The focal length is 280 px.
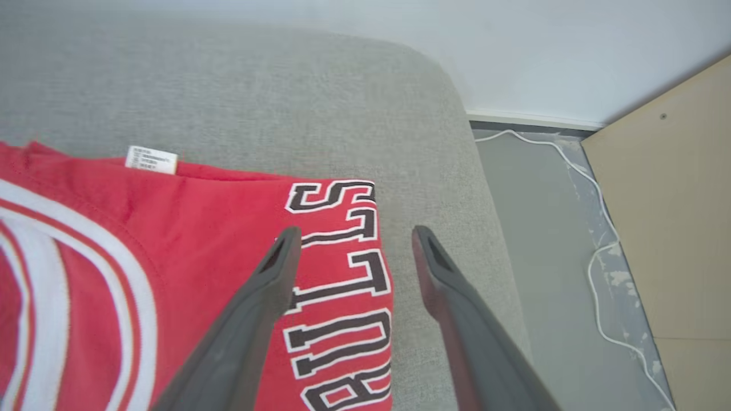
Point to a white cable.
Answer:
(589, 271)

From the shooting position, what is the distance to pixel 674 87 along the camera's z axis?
2.028ft

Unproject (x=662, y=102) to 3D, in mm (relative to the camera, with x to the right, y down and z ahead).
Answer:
(701, -238, 620)

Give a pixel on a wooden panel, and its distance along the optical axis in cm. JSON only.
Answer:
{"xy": [674, 200], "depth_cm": 61.7}

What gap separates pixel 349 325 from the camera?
0.146 meters

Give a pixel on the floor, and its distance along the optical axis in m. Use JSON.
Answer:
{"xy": [542, 229], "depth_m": 0.691}

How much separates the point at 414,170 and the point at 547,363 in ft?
2.009

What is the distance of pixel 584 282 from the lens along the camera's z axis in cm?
67.2

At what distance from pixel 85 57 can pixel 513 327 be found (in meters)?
0.385

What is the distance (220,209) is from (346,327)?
0.095 metres

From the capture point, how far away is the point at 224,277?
142 mm

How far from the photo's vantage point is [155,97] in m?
0.193

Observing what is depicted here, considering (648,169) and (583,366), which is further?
(648,169)

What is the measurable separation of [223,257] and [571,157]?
934 millimetres

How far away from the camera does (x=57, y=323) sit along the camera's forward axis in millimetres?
122

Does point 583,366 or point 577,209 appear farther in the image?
point 577,209

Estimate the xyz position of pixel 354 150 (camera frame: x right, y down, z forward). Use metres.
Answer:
(-0.008, -0.043, 0.227)

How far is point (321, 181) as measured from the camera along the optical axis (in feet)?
0.607

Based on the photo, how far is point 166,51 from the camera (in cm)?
21.2

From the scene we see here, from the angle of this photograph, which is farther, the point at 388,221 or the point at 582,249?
the point at 582,249
